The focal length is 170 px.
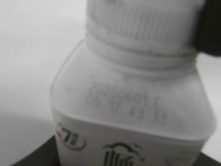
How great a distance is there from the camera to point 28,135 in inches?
5.78

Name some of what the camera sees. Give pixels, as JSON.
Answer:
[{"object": "ribbed cap", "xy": [145, 24]}]
